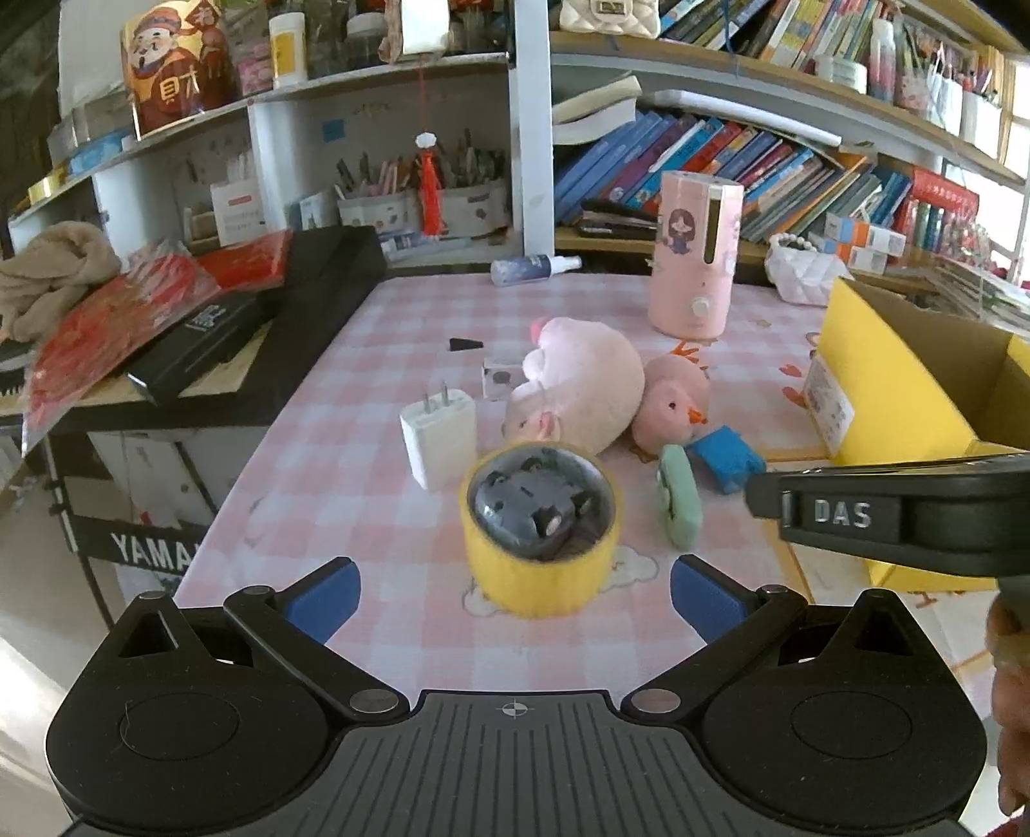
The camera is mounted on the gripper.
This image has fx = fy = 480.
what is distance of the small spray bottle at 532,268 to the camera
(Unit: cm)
around 57.4 cm

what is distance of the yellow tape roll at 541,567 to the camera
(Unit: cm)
around 21.1 cm

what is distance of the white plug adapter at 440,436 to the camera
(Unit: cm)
around 28.8 cm

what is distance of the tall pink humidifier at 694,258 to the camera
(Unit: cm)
around 41.1 cm

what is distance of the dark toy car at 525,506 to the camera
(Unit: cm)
around 23.0 cm

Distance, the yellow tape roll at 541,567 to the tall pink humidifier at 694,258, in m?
around 0.344 m

